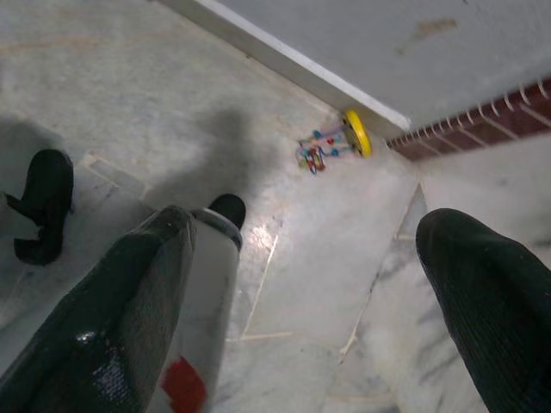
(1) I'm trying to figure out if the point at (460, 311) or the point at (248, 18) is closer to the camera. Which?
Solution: the point at (460, 311)
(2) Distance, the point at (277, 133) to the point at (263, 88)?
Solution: about 8.4 centimetres
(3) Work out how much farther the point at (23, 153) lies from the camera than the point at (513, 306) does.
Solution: about 54.6 centimetres
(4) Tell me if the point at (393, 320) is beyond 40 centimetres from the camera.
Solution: yes
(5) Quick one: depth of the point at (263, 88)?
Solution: about 62.5 centimetres
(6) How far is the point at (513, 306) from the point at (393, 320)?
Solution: about 67.4 centimetres
